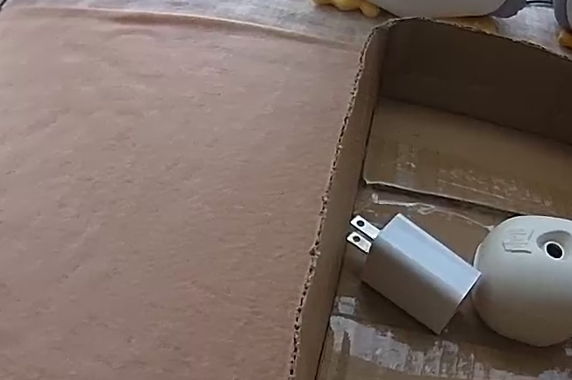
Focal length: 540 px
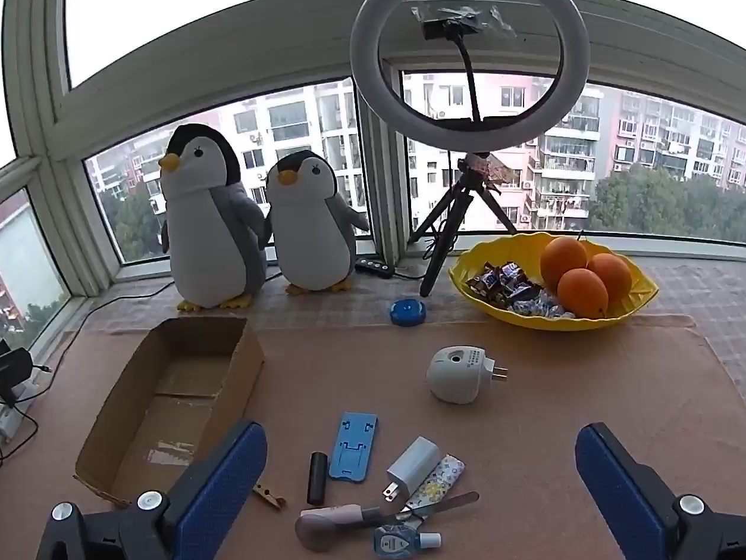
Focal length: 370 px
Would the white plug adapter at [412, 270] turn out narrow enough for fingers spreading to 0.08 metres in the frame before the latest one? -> yes
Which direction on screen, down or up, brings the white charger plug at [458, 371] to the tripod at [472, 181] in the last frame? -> up
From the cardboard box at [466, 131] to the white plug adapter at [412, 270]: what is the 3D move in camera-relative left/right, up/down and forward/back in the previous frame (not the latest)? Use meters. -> 0.057 metres to the left, 0.085 metres down and 0.095 metres back
